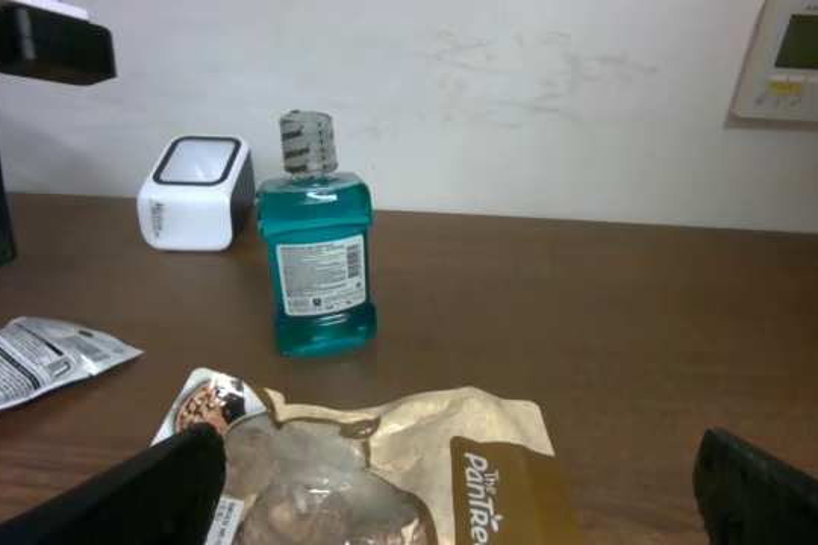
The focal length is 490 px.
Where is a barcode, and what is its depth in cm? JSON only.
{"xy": [352, 249], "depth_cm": 34.4}
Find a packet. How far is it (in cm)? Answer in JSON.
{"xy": [40, 355], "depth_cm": 32.1}
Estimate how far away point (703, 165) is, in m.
0.613
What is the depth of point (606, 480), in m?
0.292
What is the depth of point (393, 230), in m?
0.578
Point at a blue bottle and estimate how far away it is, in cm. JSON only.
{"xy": [315, 217], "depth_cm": 32.0}
